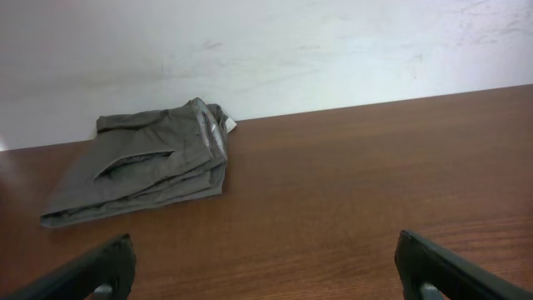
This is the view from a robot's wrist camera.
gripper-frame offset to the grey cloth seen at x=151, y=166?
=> 17.8 centimetres left, 13.2 centimetres down, 29.1 centimetres forward
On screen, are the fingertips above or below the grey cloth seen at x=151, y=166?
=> below
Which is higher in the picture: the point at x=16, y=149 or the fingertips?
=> the point at x=16, y=149
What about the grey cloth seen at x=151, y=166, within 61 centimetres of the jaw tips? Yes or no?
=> yes
